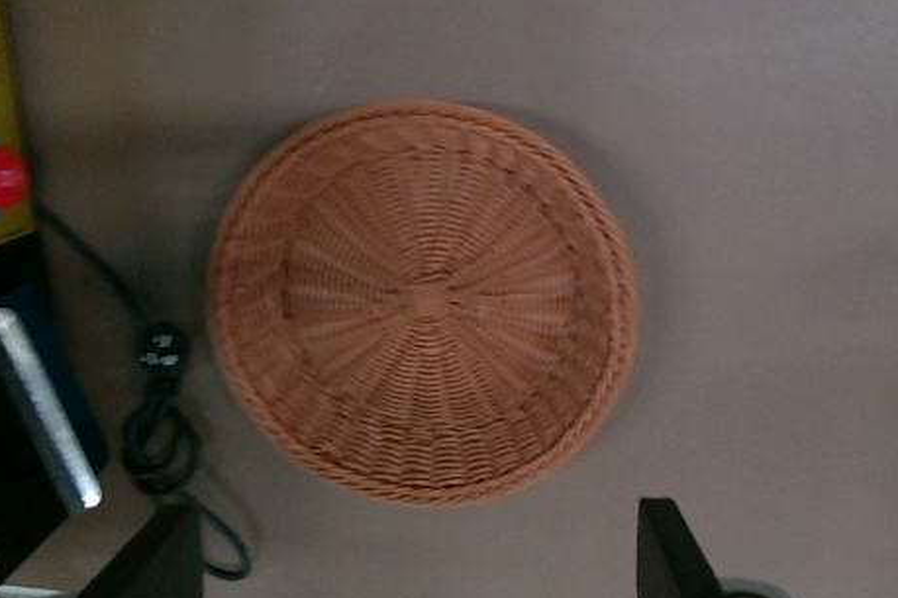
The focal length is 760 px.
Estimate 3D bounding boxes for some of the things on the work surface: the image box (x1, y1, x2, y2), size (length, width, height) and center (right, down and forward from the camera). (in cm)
1. brown wicker basket: [210, 102, 637, 506]; [28.3, 27.9, 5.6]; [-1.5, 0.2, 55.2] cm

